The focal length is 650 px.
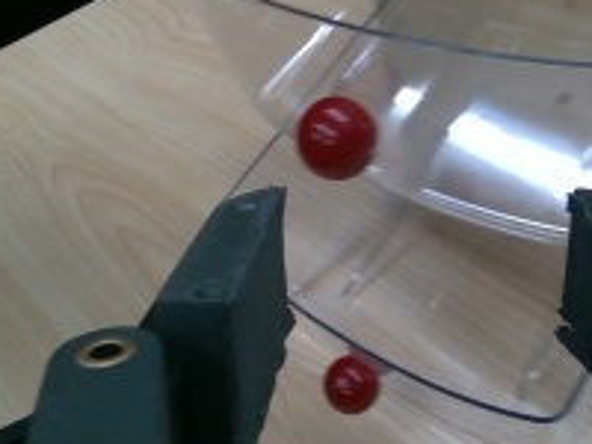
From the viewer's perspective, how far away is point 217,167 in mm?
319

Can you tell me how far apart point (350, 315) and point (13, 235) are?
17.0 cm

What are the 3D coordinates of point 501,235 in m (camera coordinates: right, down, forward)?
(0.083, 0.005, 0.252)

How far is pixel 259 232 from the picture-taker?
0.289 ft

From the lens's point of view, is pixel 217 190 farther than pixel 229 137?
No

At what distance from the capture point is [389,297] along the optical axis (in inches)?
9.70

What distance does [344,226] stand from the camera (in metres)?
0.28

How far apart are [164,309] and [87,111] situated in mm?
324

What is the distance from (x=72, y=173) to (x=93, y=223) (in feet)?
0.14

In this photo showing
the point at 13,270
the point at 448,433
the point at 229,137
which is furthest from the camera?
the point at 229,137

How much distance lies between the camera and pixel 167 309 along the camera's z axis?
0.242ft

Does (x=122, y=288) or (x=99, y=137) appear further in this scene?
(x=99, y=137)

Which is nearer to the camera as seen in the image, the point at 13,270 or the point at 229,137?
the point at 13,270

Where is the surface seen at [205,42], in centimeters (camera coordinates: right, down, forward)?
(-5.4, -10.9, 39.7)

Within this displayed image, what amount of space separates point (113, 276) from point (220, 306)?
22.4 centimetres

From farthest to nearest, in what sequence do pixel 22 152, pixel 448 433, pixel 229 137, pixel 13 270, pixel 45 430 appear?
1. pixel 22 152
2. pixel 229 137
3. pixel 13 270
4. pixel 448 433
5. pixel 45 430

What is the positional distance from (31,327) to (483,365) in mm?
181

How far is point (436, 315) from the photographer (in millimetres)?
236

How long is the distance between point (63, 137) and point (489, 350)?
254mm

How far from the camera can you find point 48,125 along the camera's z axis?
0.37m

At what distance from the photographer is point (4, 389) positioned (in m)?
0.26

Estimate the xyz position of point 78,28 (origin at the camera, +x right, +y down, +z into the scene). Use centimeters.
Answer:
(-14.2, -12.9, 44.1)

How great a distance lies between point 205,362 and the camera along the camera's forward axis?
74 mm
